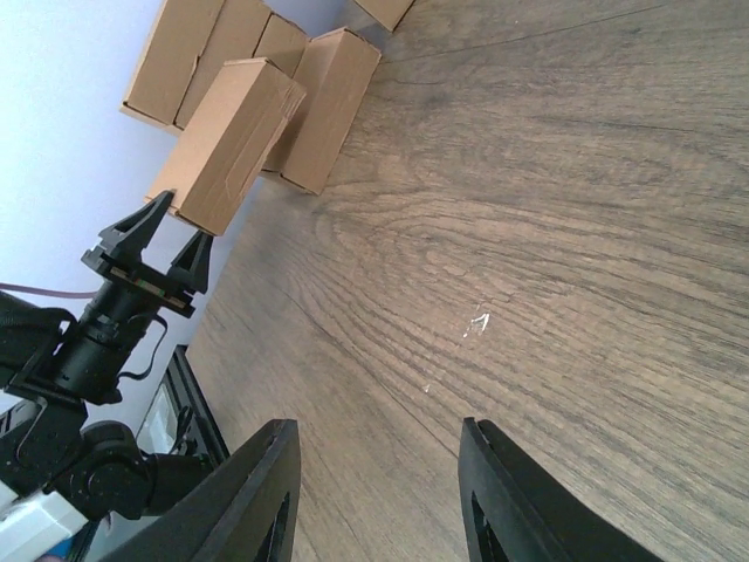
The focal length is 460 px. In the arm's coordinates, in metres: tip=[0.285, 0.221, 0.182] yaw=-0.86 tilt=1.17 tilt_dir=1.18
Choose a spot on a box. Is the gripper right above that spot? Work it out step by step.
Box: at (251, 102)
Where the gripper would land: (670, 498)
Offset right in the image ~ -0.233 m
Offset up in the image ~ 0.362 m
Image right, in the arm's axes = (cos(yaw), sin(yaw)) = (cos(-0.86), sin(-0.86)) = (0.652, -0.758)
Image up, in the arm's axes = (-sin(yaw), cos(yaw)) = (0.758, 0.652)
Move = offset right * image right + offset up * image up = -0.233 * (0.652, -0.758) + 0.362 * (0.758, 0.652) = (0.122, 0.413) m
Goal = tip + move = (0.285, 0.221) + (0.122, 0.413) = (0.407, 0.634) m
Length of the move = sqrt(0.122**2 + 0.413**2) = 0.431 m
Lined up (within 0.02 m)? 0.431 >= 0.02, so no
